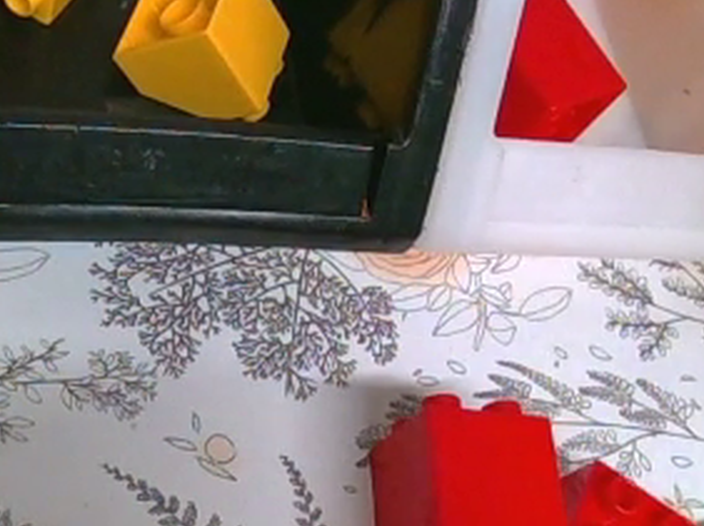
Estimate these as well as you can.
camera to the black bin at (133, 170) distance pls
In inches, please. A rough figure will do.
8 in
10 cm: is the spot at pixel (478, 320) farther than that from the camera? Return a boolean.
true
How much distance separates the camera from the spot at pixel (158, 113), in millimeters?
264 mm
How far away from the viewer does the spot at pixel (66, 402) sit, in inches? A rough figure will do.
9 in
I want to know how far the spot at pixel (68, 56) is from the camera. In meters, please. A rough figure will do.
0.26 m
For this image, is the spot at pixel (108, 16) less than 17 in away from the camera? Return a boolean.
true
